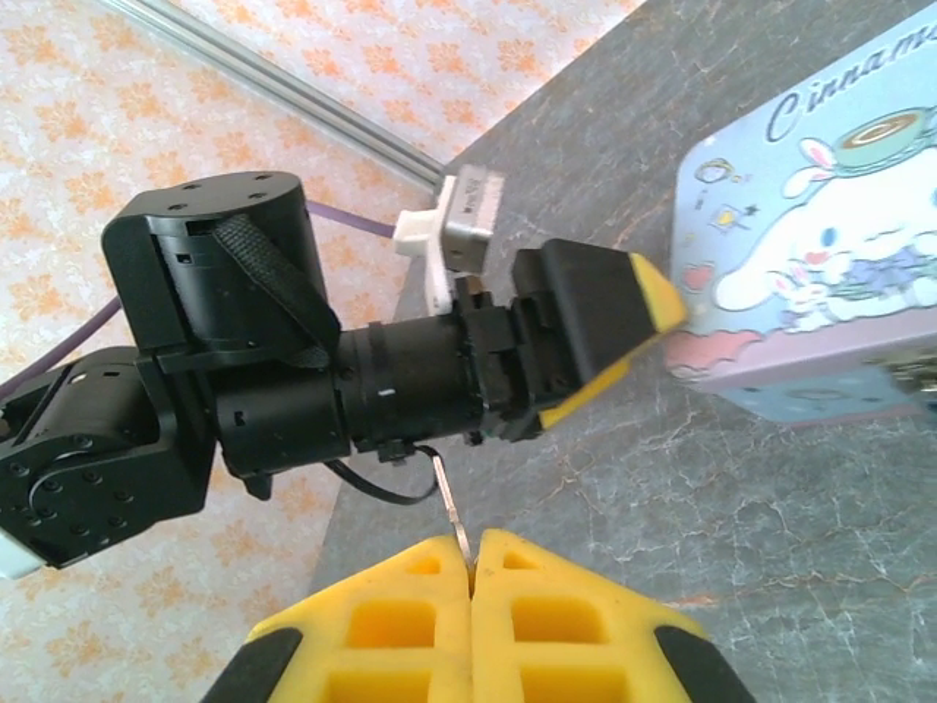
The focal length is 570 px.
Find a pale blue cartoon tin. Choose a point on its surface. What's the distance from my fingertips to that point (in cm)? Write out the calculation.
Where the fingertips would meet: pixel (476, 562), depth ≈ 9.3 cm
Pale blue cartoon tin: pixel (805, 271), depth ≈ 20.8 cm
Ahead = object depth − fingertip depth = 20.8 − 9.3 = 11.5 cm
Right of the fingertips ≈ 12.1 cm
Down from the fingertips ≈ -6.3 cm
Straight-line distance = √(ahead² + right² + down²) = √(11.5² + 12.1² + (-6.3)²) = 17.8 cm
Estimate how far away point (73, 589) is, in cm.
64.0
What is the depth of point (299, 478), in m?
0.784
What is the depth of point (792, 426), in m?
0.267
